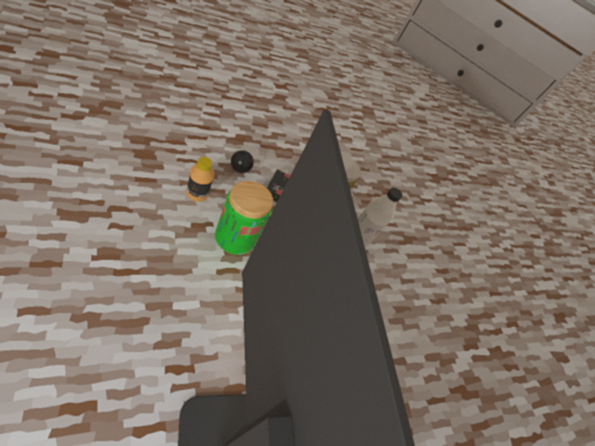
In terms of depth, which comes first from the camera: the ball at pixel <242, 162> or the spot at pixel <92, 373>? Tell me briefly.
It's the spot at pixel <92, 373>.
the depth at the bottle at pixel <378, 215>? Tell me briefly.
I'd estimate 82.5 cm.
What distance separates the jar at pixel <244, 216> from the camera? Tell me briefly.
About 70.6 cm.
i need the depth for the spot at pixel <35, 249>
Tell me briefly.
Depth: 66.6 cm.
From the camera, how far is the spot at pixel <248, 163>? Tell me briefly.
Maybe 91.0 cm.
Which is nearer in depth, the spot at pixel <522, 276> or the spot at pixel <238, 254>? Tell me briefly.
The spot at pixel <238, 254>, I think.
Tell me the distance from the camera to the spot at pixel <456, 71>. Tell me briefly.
Approximately 168.3 cm.
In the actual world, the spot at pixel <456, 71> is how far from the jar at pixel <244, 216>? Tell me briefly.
Approximately 142.0 cm.
